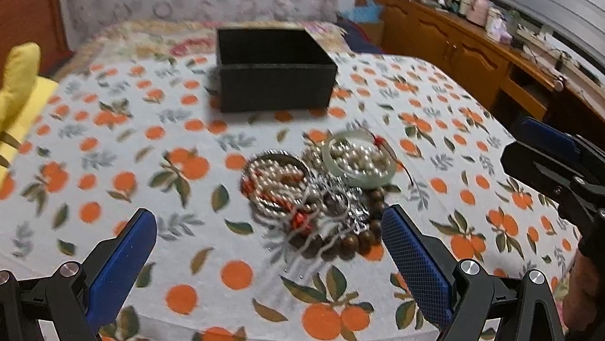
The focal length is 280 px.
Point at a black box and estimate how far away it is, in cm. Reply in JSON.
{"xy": [274, 81], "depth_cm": 28.8}
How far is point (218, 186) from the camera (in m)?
0.225
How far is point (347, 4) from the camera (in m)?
2.223
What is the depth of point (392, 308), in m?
0.149
